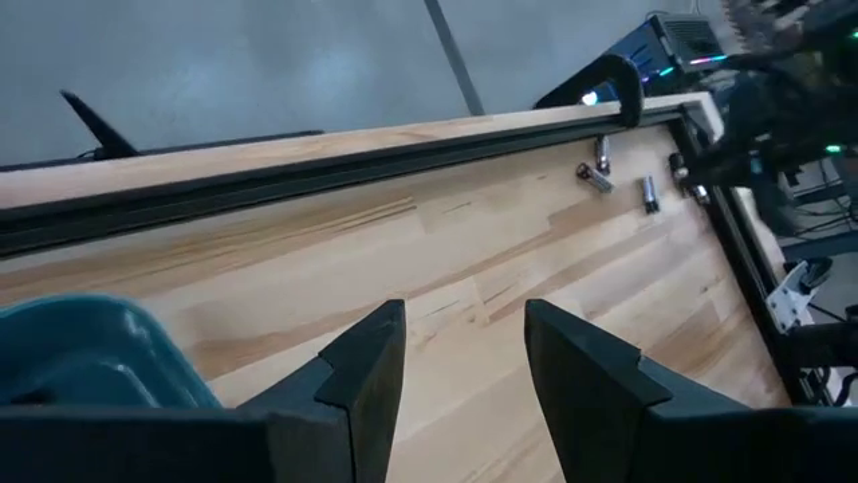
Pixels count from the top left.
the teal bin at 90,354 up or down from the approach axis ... down
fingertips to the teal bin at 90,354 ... 21.8 centimetres
